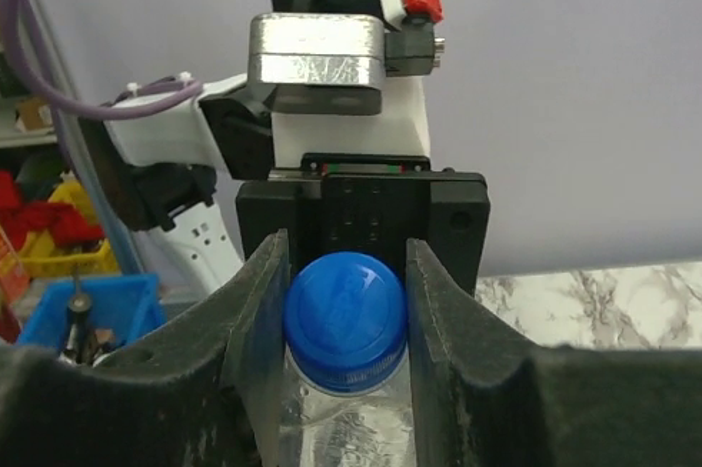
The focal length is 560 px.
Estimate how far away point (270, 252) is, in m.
0.129
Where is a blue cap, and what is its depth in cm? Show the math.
Pixel: (346, 317)
Endpoints: (345, 252), (345, 392)
Apparent size = 392 - 252 = 140 px
Real size ≈ 3.0 cm
Distance = focal length * real size / apparent size = 560 * 3.0 / 140 = 12.0 cm
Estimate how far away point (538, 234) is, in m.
0.878
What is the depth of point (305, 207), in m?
0.203
